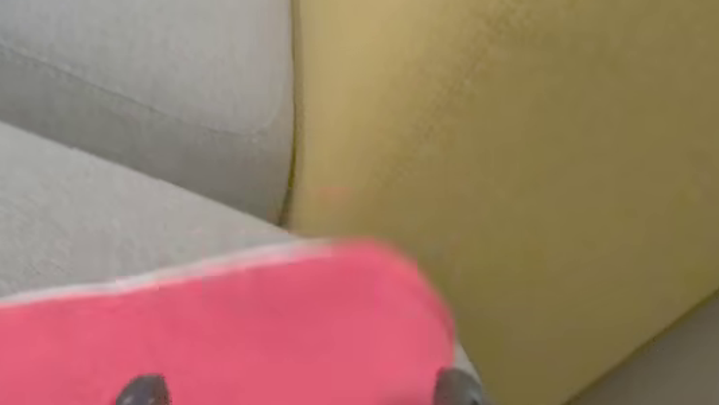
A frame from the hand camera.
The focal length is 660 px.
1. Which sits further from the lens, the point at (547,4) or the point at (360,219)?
The point at (360,219)
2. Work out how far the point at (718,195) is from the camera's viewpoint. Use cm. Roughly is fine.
About 47 cm
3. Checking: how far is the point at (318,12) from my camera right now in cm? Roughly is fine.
About 66 cm
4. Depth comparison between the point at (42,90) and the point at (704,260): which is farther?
The point at (704,260)
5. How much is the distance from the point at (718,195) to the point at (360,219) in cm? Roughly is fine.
About 24 cm
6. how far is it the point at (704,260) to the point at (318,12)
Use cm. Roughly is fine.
About 39 cm
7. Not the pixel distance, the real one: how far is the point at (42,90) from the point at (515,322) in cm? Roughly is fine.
About 38 cm
